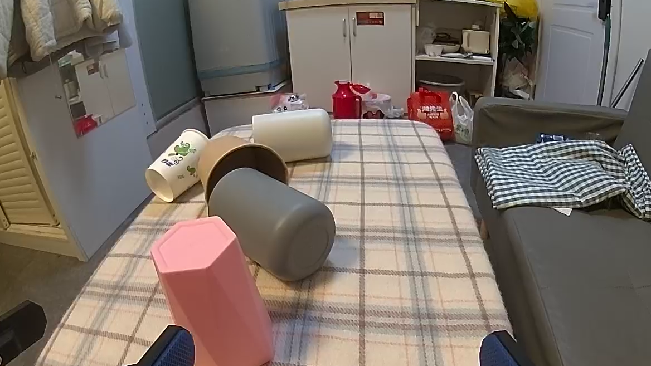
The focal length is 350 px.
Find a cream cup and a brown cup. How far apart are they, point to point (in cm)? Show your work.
Cream cup: at (292, 136), depth ~ 42.7 cm
Brown cup: at (242, 164), depth ~ 32.0 cm
Gap in the image plane ~ 6.6 cm
Depth gap = 42.7 - 32.0 = 10.7 cm
Straight-line distance = sqrt(gap in the image plane**2 + depth gap**2) = sqrt(6.6**2 + 10.7**2) = 12.6 cm
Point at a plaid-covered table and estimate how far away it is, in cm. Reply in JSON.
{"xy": [395, 303], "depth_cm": 25.8}
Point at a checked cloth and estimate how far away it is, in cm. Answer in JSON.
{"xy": [568, 175], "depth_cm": 73.0}
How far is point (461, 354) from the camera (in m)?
0.215
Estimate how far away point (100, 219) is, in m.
1.188
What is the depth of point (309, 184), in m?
0.416
